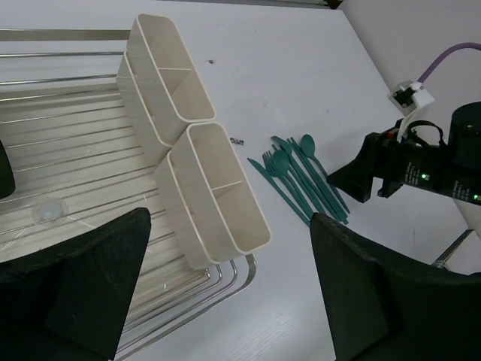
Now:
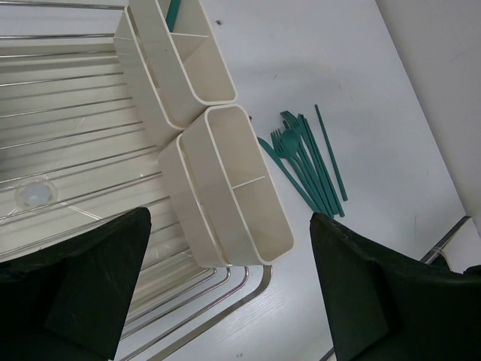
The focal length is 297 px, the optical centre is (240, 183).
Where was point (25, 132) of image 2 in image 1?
[42, 158]
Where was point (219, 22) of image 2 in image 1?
[211, 62]
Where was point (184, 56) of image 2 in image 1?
[172, 87]
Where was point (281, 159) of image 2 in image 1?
[273, 178]
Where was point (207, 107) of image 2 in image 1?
[189, 124]
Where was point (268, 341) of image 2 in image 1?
[266, 350]
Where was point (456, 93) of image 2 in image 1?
[441, 111]
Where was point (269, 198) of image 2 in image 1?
[247, 201]
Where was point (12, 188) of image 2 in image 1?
[29, 206]
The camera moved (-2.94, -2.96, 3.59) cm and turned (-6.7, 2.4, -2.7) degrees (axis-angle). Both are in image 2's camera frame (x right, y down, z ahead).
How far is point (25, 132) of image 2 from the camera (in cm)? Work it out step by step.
In image 1: (42, 158)
Lens distortion: small
Without the rotation = (42, 158) rotated by (6.7, -2.4, 2.7) degrees = (22, 111)
Parallax in y = 111 − 132 = -21 px
Pixels from centre = 111 − 183 = -72 px
Depth = (focal length × move down − pixels from centre × move ahead) ÷ parallax = (297 × (-2.96) − (-72) × 3.59) ÷ (-21) = (-879.12 − (-258.48)) ÷ (-21) = -620.64 ÷ (-21) = 29.6 cm
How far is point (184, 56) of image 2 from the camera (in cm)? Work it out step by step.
In image 1: (172, 87)
Lens distortion: small
Without the rotation = (172, 87) rotated by (6.7, -2.4, 2.7) degrees = (161, 42)
Parallax in x = 161 − 184 = -23 px
Pixels from centre = 161 − 240 = -79 px
Depth = (focal length × move right − pixels from centre × move ahead) ÷ parallax = (297 × (-2.94) − (-79) × 3.59) ÷ (-23) = (-873.18 − (-283.61)) ÷ (-23) = -589.57 ÷ (-23) = 25.6 cm
